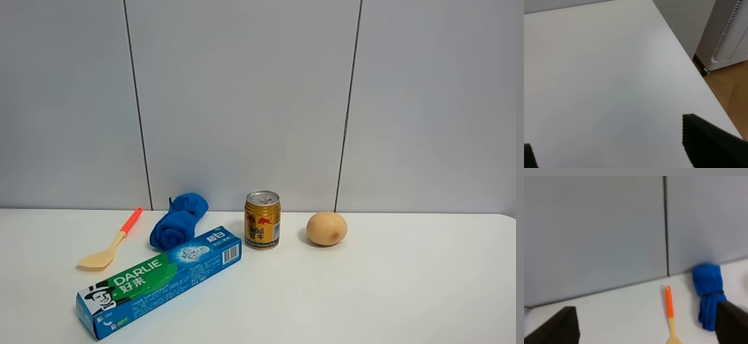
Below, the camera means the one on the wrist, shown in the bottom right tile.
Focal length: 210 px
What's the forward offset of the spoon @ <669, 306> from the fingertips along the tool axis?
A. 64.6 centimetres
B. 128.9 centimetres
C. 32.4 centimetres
C
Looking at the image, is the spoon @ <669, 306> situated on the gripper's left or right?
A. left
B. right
B
